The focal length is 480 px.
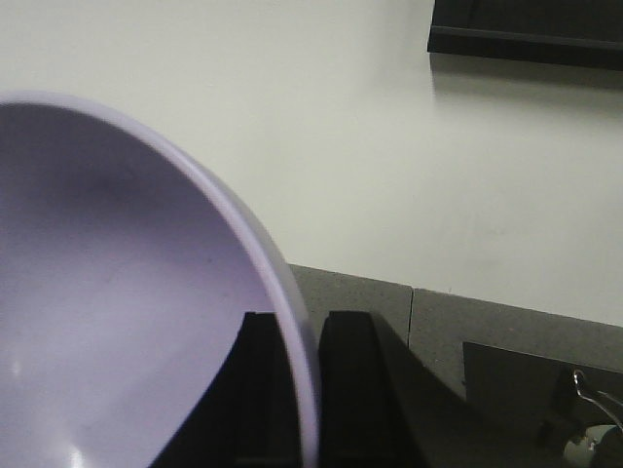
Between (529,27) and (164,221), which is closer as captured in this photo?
(164,221)

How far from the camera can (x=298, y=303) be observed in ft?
0.305

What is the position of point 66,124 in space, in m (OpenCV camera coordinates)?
(-0.057, -0.022, 0.113)

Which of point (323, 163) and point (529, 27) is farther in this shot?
point (323, 163)

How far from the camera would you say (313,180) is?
643 millimetres

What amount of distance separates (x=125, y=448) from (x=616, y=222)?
0.598 m

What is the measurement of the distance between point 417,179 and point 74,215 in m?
0.510

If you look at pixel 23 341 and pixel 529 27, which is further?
pixel 529 27

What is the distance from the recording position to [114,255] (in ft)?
0.494

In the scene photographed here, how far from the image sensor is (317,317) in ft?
1.929

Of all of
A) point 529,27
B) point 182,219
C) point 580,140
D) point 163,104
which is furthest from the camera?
point 163,104

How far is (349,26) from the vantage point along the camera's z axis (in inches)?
21.94

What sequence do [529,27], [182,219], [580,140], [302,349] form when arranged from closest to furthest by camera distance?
[302,349] → [182,219] → [529,27] → [580,140]

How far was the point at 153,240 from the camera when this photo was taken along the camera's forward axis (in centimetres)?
14.6

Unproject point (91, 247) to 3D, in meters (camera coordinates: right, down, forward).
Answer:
(-0.068, 0.009, 0.150)

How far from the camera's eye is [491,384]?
0.496m

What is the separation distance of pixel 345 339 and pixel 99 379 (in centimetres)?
9.5

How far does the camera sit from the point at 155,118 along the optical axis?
66.3 centimetres

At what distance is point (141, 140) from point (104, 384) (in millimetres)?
91

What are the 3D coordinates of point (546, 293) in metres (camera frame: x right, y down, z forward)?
(0.305, 0.097, 0.627)

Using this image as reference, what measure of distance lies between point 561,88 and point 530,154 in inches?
3.08

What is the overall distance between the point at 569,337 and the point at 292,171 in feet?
1.315

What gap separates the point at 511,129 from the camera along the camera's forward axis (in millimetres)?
559
